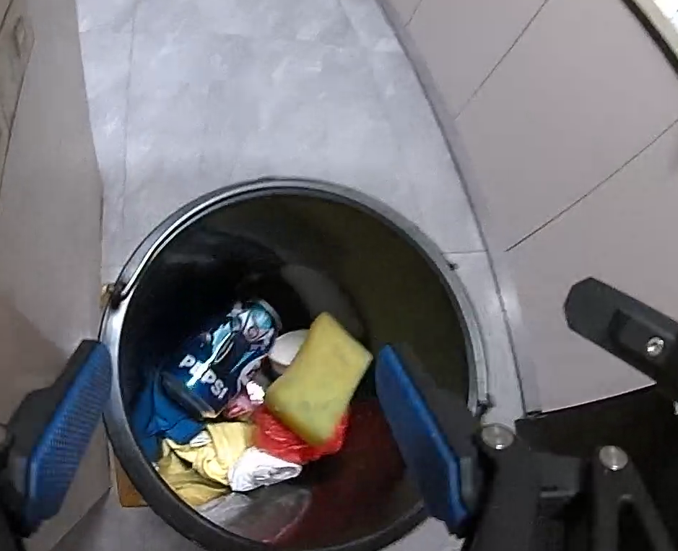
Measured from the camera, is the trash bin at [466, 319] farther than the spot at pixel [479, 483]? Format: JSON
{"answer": true}
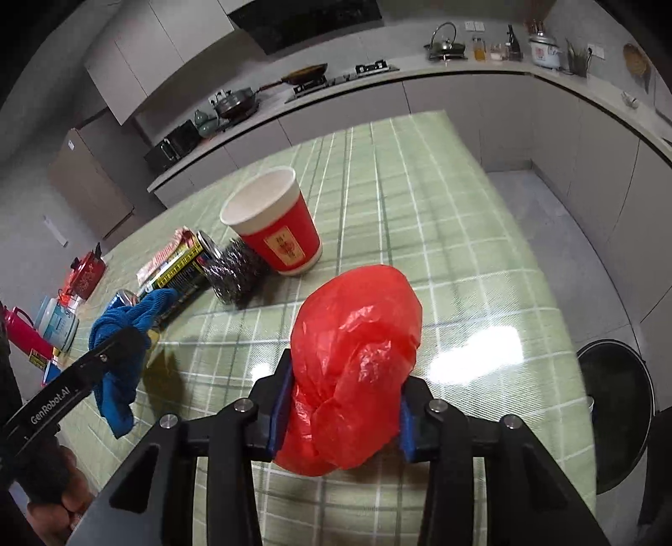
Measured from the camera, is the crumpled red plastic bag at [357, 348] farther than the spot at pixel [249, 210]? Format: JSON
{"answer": false}
